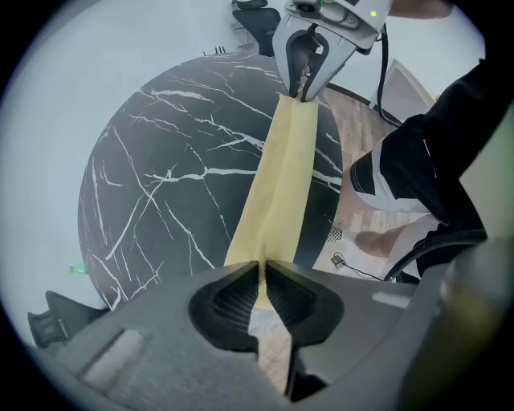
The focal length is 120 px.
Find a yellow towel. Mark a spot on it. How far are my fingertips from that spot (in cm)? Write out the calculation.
Where the fingertips would meet: at (267, 258), depth ≈ 11.0 cm
Yellow towel: at (271, 217), depth ≈ 12.7 cm
Forward = object depth - fingertip depth = 12.7 - 11.0 = 1.7 cm
Right of the fingertips ≈ 0.5 cm
Down from the fingertips ≈ -3.7 cm
Straight-line distance = √(forward² + right² + down²) = √(1.7² + 0.5² + (-3.7)²) = 4.1 cm
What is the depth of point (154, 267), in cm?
12.2
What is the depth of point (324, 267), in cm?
73.9
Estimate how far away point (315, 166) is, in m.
0.136
